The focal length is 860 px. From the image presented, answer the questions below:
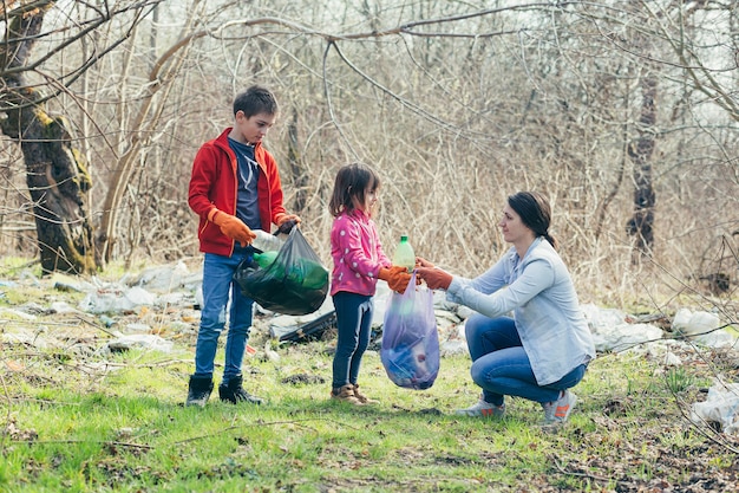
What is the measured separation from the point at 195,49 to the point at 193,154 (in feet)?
8.36

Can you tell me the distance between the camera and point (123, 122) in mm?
11570

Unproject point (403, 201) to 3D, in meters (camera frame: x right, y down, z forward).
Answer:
(0.45, -0.59, 11.32)

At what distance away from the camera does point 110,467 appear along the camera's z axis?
3.68 metres

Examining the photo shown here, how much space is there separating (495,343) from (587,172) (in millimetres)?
6766

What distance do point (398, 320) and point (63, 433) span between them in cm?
198

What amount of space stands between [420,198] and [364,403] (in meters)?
6.34

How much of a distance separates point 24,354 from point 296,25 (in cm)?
480

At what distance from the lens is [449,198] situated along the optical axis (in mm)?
10750

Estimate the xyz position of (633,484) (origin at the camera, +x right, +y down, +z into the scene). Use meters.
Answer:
(1.18, 1.06, 3.83)

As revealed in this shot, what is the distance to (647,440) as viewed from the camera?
4.47m

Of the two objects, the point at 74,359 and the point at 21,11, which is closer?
the point at 21,11

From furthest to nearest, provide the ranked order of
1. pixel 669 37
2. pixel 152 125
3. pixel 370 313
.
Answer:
pixel 152 125 > pixel 669 37 > pixel 370 313

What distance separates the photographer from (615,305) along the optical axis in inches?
386

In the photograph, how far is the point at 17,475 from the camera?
11.5ft

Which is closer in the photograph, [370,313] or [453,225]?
[370,313]

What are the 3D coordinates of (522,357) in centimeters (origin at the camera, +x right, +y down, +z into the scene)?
(87, 63, 484)

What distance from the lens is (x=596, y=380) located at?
245 inches

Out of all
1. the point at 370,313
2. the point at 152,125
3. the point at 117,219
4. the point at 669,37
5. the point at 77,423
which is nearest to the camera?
the point at 77,423

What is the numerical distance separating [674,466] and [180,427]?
240cm

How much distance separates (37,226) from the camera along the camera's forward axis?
10.5 metres

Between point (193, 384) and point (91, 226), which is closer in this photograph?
point (193, 384)

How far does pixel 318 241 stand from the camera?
10859mm
